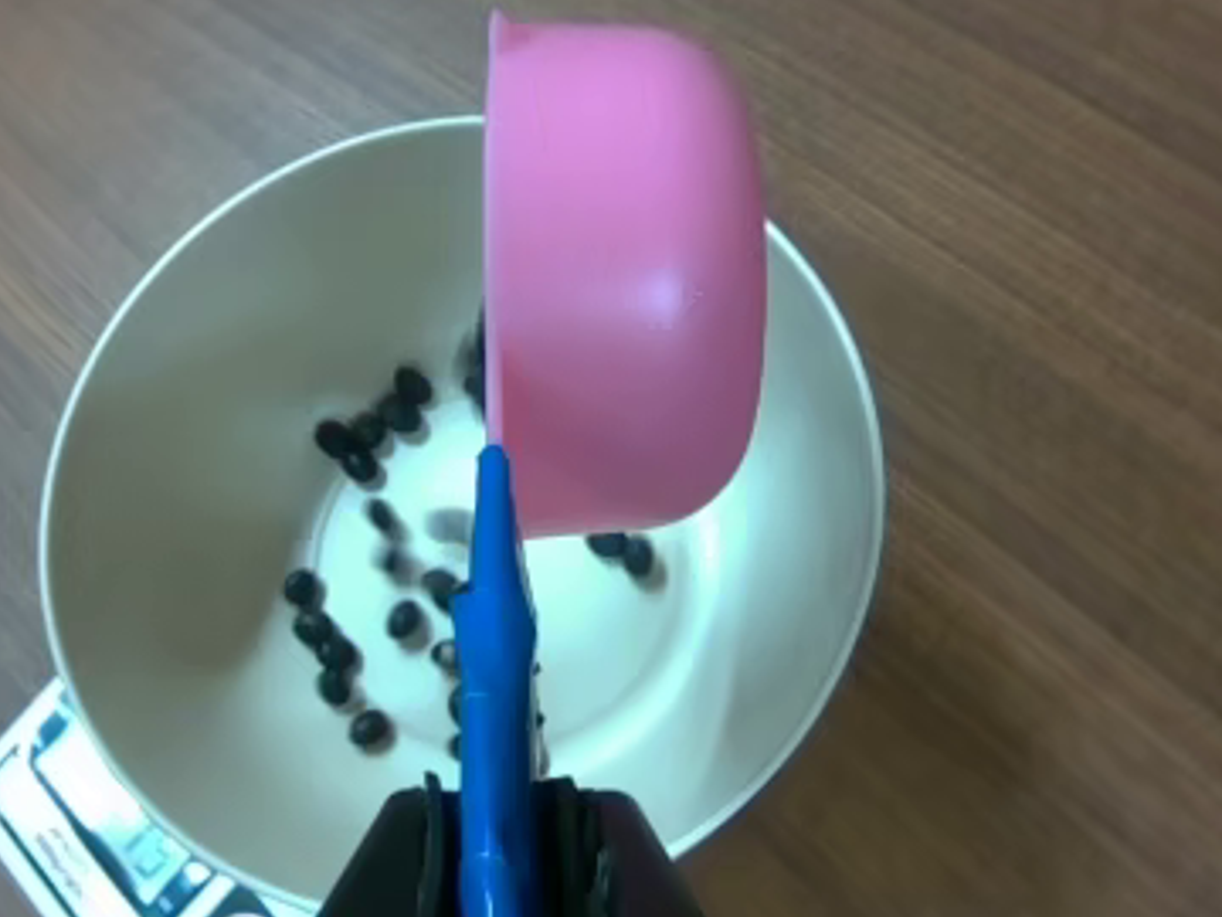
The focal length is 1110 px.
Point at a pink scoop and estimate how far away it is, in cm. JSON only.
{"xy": [622, 185], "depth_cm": 12.6}
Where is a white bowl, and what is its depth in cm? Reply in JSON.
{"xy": [313, 286], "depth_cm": 26.9}
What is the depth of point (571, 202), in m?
0.13
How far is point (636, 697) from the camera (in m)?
0.26
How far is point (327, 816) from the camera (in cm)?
23.5
